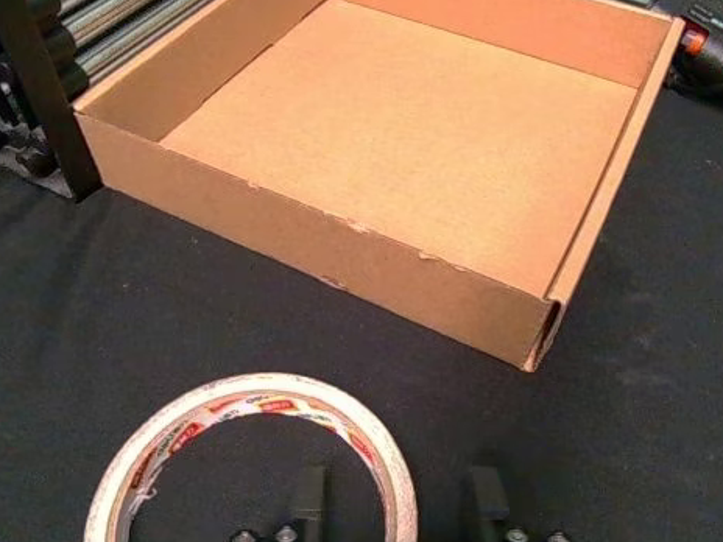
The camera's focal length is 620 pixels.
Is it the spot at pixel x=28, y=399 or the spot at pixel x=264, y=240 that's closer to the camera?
spot at pixel x=28, y=399
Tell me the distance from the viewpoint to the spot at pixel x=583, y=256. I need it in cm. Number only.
19.2
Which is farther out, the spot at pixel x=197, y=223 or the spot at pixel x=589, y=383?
spot at pixel x=197, y=223
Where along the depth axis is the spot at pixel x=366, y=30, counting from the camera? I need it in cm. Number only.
35.5
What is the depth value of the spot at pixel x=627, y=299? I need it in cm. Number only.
23.2
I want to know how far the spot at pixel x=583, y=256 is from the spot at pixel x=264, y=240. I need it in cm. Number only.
11.6
